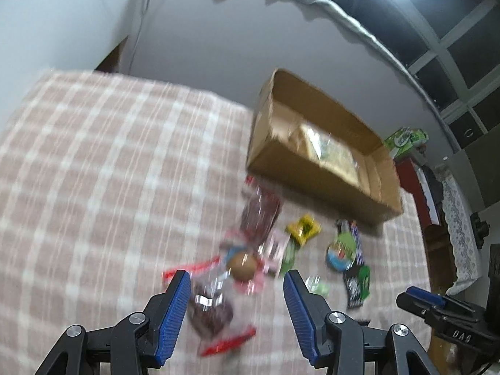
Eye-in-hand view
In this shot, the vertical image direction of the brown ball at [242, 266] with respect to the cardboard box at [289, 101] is down.
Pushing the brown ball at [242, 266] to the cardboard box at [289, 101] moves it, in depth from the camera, farther
